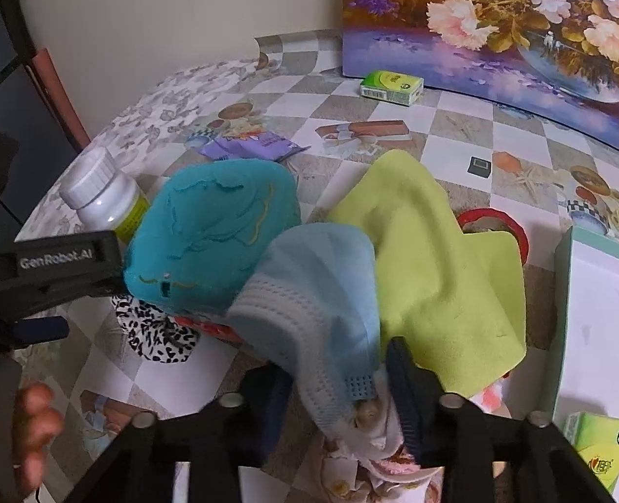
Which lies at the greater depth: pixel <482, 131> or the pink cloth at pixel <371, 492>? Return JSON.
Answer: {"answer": "pixel <482, 131>"}
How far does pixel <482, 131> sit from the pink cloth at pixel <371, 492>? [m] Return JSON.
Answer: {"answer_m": 0.33}
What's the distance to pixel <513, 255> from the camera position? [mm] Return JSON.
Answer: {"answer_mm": 152}
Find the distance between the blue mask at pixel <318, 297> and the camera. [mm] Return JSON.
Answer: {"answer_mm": 95}
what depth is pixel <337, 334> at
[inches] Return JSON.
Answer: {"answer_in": 4}
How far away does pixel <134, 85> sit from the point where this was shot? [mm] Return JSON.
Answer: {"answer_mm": 733}
